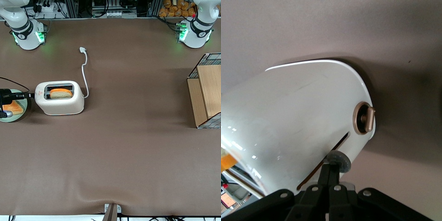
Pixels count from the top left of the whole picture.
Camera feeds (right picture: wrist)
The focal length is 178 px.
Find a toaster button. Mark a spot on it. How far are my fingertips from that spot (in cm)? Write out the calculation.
Where the fingertips would meet: pixel (332, 171), depth ≈ 15.5 cm
Toaster button: pixel (339, 161), depth ≈ 15.0 cm
Ahead = object depth − fingertip depth = 15.0 − 15.5 = -0.5 cm
Right of the fingertips ≈ 0.6 cm
Down from the fingertips ≈ -1.0 cm
Distance = √(ahead² + right² + down²) = √((-0.5)² + 0.6² + (-1.0)²) = 1.3 cm
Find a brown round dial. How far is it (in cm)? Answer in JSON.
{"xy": [364, 118], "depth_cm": 20.9}
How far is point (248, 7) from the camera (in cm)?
28.5
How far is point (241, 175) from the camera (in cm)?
23.7
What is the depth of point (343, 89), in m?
0.195
